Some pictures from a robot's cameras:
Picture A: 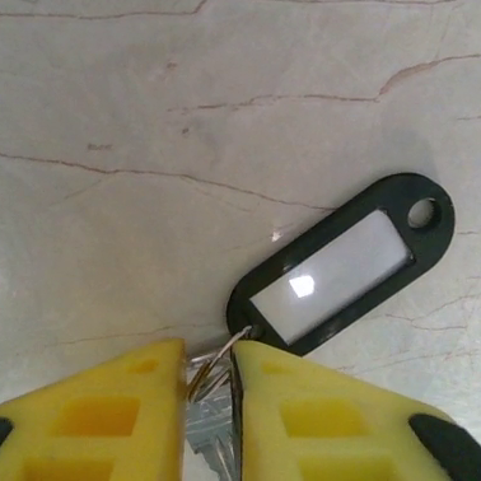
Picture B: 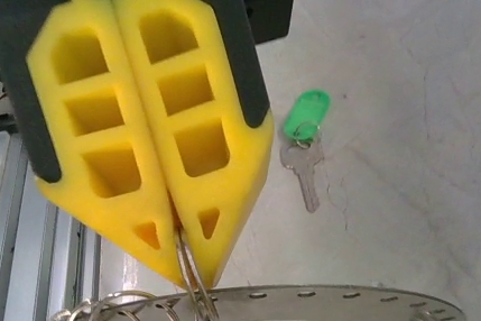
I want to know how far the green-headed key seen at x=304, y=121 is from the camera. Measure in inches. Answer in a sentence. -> I'd say 11.7 inches.
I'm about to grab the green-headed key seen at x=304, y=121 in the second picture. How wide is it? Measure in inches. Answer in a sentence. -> I'd estimate 0.9 inches.
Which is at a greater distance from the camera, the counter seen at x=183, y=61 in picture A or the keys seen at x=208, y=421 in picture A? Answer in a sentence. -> It would be the keys.
